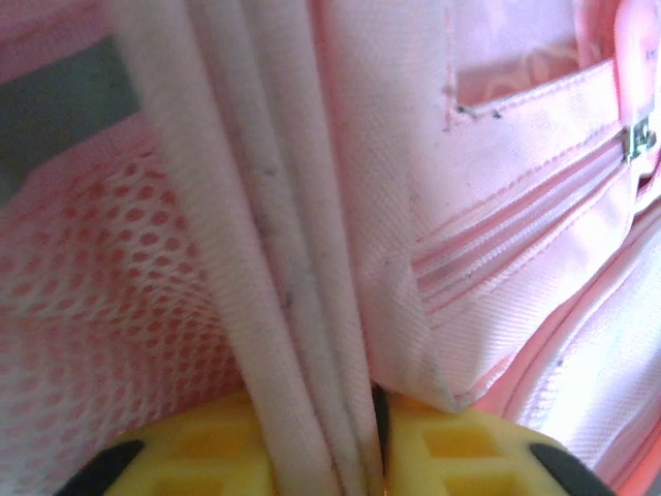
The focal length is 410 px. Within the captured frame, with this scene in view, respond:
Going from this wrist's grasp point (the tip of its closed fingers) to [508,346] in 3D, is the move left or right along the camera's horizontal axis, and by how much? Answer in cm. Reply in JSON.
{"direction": "right", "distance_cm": 4.2}

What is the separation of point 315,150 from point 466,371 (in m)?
0.06

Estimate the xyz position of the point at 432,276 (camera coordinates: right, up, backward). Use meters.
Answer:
(0.021, -0.005, -0.083)

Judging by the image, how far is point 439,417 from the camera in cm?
7.2

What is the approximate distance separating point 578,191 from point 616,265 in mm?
43

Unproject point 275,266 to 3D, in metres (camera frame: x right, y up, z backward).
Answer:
(-0.008, -0.002, -0.060)

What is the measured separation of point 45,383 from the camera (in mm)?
60

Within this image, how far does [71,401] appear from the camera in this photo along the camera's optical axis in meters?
0.06

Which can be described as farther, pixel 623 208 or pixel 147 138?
pixel 623 208

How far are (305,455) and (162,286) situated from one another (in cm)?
3.5

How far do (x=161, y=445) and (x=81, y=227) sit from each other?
0.04 m

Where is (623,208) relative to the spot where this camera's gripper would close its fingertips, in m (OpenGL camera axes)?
(0.098, 0.048, -0.042)

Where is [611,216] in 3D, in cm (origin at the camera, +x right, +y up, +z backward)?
(9.2, 1.1, -13.1)

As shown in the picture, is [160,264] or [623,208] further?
[623,208]

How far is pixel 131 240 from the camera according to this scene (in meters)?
0.06

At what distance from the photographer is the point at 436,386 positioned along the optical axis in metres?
0.08

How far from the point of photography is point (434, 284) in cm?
8.3

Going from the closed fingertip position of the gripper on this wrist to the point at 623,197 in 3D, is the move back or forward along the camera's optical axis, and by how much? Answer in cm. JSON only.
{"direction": "forward", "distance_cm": 4.2}

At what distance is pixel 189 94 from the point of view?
0.05 metres

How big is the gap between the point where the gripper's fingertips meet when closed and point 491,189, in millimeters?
62

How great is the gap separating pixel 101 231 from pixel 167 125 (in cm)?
2.1

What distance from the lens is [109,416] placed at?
65 millimetres

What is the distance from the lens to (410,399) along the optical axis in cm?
7.8
